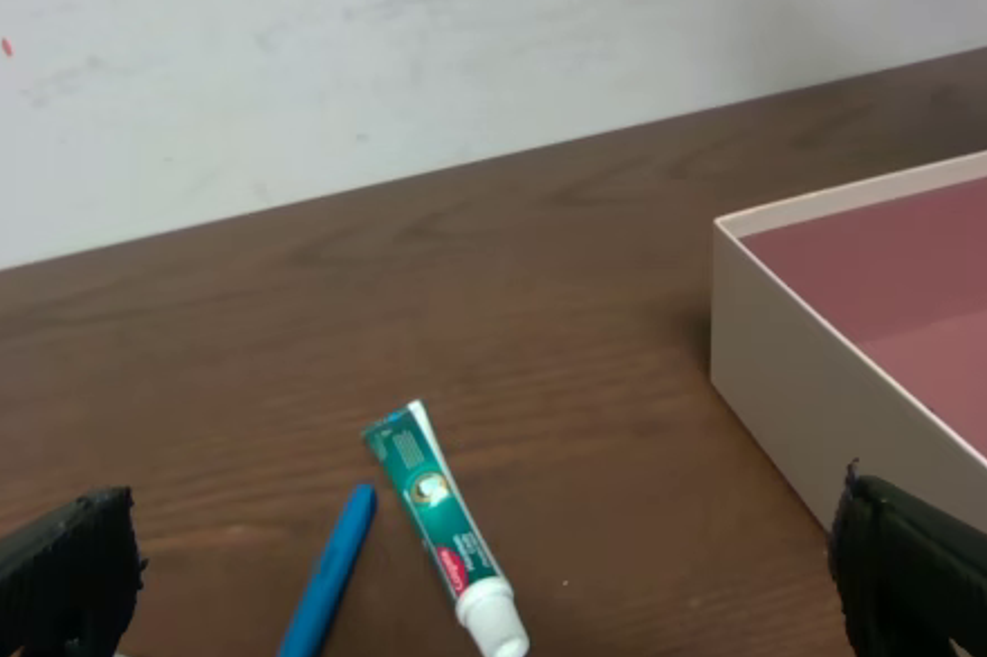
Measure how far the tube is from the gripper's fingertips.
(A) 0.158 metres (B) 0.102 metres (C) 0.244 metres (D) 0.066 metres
(C) 0.244 metres
